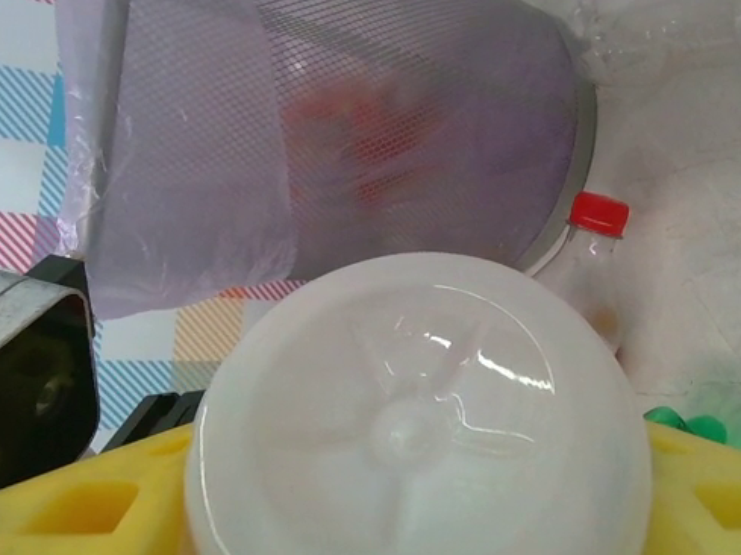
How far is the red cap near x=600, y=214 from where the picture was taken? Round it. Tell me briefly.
Approximately 32 centimeters.
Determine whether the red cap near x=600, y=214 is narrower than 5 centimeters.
yes
